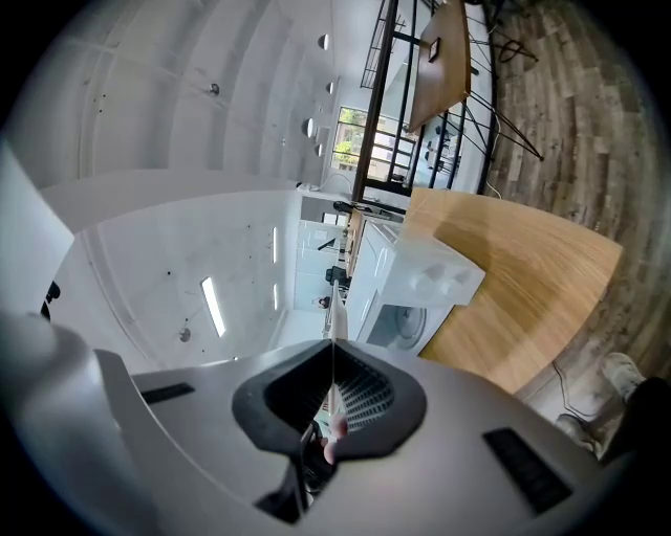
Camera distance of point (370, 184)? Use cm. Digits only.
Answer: 104.9
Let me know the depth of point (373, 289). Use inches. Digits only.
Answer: 13.5
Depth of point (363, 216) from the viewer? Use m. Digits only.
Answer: 2.055
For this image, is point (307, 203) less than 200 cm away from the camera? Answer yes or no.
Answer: No
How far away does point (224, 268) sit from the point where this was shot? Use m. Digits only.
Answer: 3.267
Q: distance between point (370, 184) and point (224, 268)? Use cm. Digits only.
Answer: 368.0
